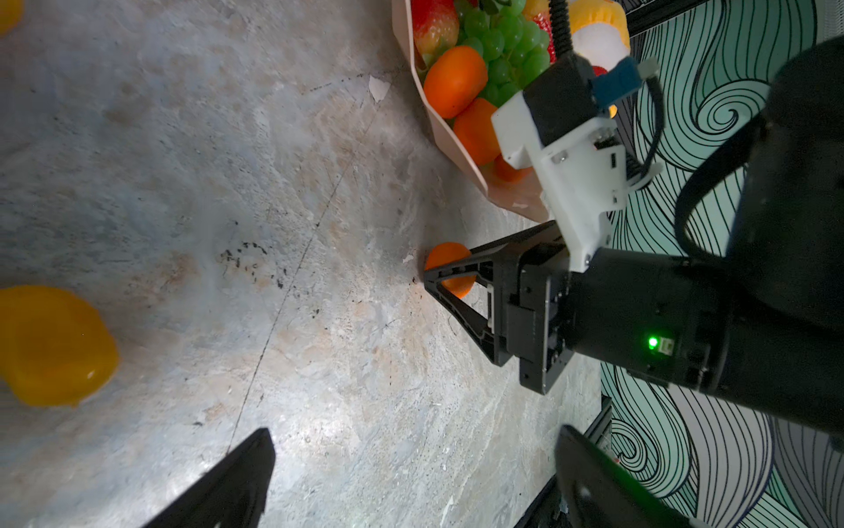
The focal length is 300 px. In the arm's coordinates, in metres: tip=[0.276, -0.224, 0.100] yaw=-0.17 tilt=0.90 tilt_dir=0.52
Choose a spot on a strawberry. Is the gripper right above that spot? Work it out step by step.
Strawberry: at (434, 22)
Spot straight below the gripper: (291, 379)
Error right in the image ≈ 0.071 m
Error up in the image ≈ 0.207 m
Image right, in the arm's axes = (cos(yaw), sin(yaw)) = (cos(-0.17), sin(-0.17)) = (0.986, -0.169)
Image up, in the arm's axes = (-sin(yaw), cos(yaw)) = (0.169, 0.986)
Move = error right × image right + error up × image up = 0.071 × (0.986, -0.169) + 0.207 × (0.169, 0.986) = (0.105, 0.192) m
Goal = tip + move = (0.276, -0.224) + (0.105, 0.192) = (0.381, -0.032) m
Distance to move = √(0.105² + 0.192²) = 0.219 m
Lined up (within 0.02 m)? 0.219 ≥ 0.02, so no
